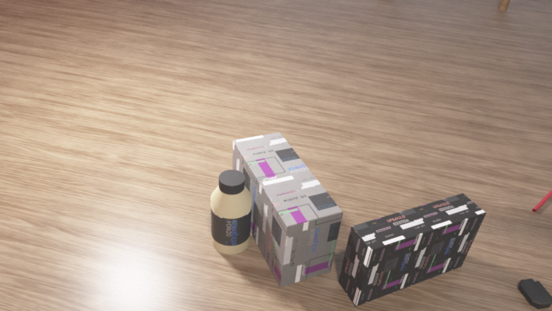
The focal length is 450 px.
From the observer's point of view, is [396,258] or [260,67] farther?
[260,67]

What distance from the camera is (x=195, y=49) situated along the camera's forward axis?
105.2 centimetres

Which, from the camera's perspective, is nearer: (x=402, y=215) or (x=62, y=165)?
(x=402, y=215)

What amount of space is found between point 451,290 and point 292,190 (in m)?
0.23

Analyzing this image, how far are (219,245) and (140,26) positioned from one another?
2.592 feet

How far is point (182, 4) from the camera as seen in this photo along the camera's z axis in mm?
1312

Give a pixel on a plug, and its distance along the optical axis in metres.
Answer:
(535, 293), 0.526 metres

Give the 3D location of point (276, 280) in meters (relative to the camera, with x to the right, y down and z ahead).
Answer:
(0.000, 0.145, 0.525)

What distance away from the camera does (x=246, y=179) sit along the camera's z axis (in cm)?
56.1

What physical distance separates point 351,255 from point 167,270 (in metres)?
0.21

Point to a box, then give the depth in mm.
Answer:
[287, 209], 482 mm

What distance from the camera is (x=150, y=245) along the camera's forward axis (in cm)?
55.5

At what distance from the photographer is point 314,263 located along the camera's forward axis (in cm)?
51.9

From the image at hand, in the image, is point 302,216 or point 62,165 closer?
point 302,216

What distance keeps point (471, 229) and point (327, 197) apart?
0.17 metres

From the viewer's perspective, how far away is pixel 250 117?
2.693 ft

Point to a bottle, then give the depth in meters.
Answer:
(231, 213), 0.514 meters

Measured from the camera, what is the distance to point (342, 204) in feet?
2.11

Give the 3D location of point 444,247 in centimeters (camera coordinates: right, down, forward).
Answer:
(19.2, 10.4, 51.4)

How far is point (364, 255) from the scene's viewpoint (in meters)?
0.47
